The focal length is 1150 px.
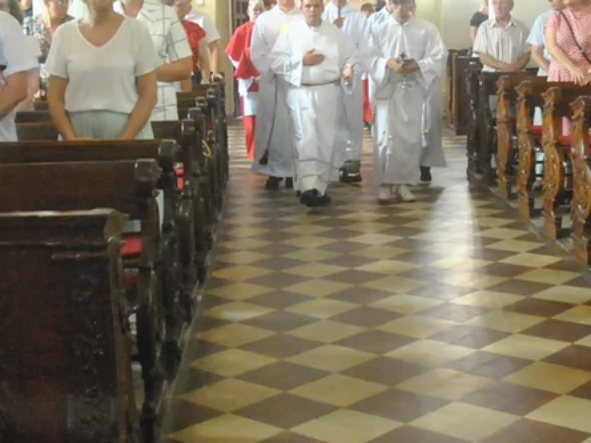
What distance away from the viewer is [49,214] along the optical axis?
296cm

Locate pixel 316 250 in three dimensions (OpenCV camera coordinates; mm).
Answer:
(130, 178, 7078)

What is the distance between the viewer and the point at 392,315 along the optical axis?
5.50 m

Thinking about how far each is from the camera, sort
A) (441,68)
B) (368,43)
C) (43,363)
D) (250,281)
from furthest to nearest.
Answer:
1. (368,43)
2. (441,68)
3. (250,281)
4. (43,363)

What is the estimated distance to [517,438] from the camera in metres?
3.88

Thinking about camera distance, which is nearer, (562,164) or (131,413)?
(131,413)

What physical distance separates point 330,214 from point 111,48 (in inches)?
134

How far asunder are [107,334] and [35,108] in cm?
455

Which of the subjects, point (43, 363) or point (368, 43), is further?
point (368, 43)

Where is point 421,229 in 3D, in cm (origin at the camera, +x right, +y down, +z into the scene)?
(84, 5, 765)

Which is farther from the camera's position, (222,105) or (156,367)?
(222,105)

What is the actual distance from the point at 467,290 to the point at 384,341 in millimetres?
964

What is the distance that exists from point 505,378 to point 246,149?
7450 mm

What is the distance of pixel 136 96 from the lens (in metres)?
5.31

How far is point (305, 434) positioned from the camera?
13.2ft

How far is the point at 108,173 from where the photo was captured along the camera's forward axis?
13.6ft

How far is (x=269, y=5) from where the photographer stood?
1380cm

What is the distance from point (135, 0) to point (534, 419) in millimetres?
3411

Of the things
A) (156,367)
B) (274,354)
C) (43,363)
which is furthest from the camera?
(274,354)

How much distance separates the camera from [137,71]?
17.3 ft

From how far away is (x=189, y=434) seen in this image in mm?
4088

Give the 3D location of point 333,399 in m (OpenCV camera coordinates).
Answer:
(0.15, 0.67, 4.37)

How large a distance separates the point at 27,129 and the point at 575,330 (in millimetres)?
2757
